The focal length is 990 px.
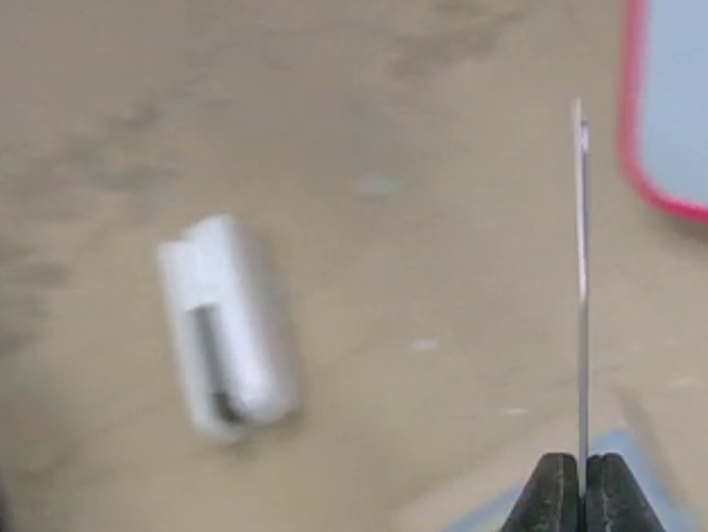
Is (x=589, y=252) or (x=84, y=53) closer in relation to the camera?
(x=589, y=252)

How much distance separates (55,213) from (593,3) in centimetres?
31.7

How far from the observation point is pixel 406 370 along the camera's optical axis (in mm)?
430

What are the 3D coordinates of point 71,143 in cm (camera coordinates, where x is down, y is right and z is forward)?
(-6.5, -15.1, 60.7)

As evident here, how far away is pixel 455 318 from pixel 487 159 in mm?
75

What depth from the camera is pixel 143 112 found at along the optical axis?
1.917ft

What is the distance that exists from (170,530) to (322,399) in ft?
0.31

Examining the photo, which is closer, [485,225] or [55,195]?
[485,225]

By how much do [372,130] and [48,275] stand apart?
202 mm

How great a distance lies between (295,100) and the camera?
526 millimetres

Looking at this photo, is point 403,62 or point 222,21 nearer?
point 403,62

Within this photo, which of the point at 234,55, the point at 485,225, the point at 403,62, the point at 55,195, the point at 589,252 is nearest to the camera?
the point at 589,252

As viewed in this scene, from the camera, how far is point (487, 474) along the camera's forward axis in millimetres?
390

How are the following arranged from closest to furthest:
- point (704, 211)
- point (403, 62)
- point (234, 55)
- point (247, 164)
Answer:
point (704, 211) < point (403, 62) < point (247, 164) < point (234, 55)

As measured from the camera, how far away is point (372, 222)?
470mm

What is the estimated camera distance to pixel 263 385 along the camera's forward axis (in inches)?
17.22

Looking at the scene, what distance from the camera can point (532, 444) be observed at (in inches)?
15.14

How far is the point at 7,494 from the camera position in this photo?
535 mm

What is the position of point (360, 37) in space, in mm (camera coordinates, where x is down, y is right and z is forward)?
(-113, 6, 518)

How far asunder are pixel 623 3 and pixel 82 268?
1.021 feet

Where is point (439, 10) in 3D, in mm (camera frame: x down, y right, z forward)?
(-124, 44, 496)

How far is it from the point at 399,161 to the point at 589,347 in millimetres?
139

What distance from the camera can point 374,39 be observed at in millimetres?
512
